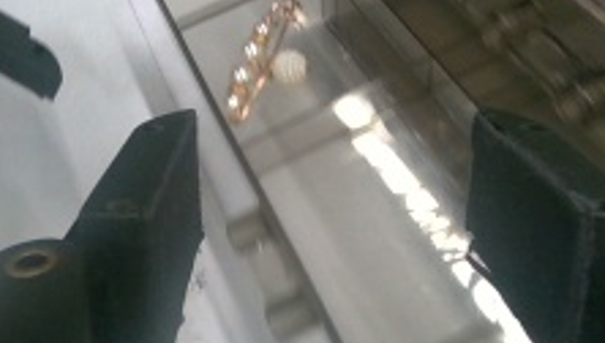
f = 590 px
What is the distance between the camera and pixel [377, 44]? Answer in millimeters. 218 mm from the camera.
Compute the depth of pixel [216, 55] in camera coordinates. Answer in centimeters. Close to 25.1 cm.
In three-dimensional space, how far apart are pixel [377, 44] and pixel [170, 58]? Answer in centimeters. Roughly 9.2 cm in a straight line.
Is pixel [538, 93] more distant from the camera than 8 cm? yes
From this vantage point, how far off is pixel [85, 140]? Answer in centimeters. That's 23.3 cm.
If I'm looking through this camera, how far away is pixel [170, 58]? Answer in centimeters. I'd say 25.3 cm.
